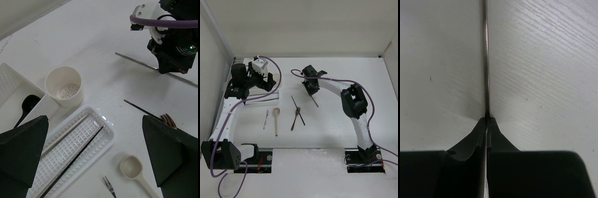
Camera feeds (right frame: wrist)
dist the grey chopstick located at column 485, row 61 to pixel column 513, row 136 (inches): 3.1
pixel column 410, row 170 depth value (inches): 1.2
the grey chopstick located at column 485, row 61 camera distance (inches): 4.9
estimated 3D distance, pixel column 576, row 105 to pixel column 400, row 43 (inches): 5.9
